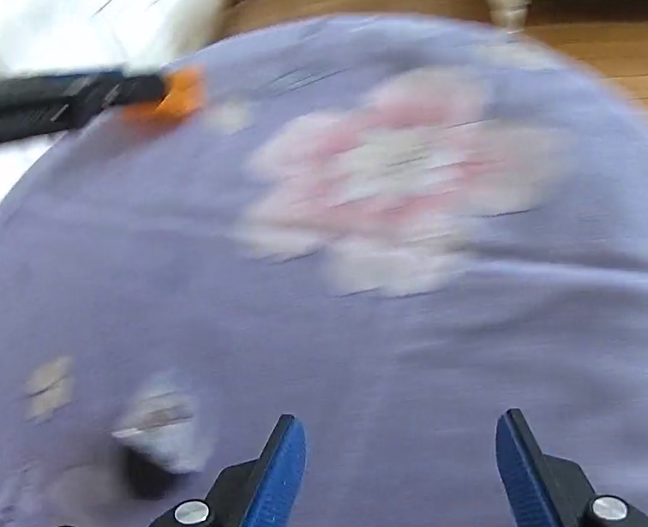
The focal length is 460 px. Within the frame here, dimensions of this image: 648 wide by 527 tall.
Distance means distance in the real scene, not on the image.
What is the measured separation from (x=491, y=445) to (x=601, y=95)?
189 millimetres

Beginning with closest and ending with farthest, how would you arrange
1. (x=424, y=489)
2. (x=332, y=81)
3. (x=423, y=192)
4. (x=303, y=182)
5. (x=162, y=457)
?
(x=424, y=489) → (x=162, y=457) → (x=423, y=192) → (x=303, y=182) → (x=332, y=81)

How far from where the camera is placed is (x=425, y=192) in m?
0.197

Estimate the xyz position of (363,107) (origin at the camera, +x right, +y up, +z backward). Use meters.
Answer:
(0.020, 0.089, -0.251)

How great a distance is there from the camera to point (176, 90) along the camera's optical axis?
312mm

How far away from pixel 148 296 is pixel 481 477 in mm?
169

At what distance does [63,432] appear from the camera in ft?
0.592

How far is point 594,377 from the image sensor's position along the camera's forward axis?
0.122 metres

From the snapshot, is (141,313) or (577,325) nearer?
(577,325)

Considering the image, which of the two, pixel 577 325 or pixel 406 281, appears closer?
pixel 577 325

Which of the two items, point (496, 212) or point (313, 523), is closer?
point (313, 523)

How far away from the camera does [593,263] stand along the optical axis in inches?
5.73

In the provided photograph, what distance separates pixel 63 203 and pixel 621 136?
350 millimetres

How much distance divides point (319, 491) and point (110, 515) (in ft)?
0.293

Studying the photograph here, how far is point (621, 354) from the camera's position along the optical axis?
0.123m

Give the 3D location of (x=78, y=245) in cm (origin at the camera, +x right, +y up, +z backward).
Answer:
(-15.5, 1.4, -26.0)

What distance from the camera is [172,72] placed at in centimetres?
34.4

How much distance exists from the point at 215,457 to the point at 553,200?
164 millimetres

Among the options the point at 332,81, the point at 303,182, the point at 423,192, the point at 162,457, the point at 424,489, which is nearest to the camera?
the point at 424,489

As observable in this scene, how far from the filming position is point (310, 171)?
229mm

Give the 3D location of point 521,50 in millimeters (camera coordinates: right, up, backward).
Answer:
(114, 134, -241)

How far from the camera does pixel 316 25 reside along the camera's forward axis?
12.97 inches

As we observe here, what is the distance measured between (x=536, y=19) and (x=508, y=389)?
166.1 centimetres
